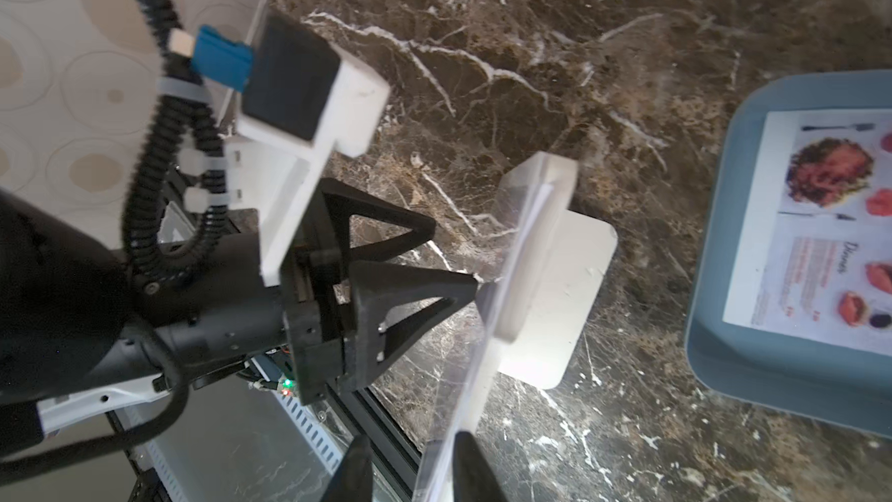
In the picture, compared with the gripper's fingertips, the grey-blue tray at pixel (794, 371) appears higher.
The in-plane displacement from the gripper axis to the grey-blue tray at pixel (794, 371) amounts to 10in right and 3in down.
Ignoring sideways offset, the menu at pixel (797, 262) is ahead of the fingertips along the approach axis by 6in.
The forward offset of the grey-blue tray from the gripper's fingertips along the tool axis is 5in.
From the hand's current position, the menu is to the right.
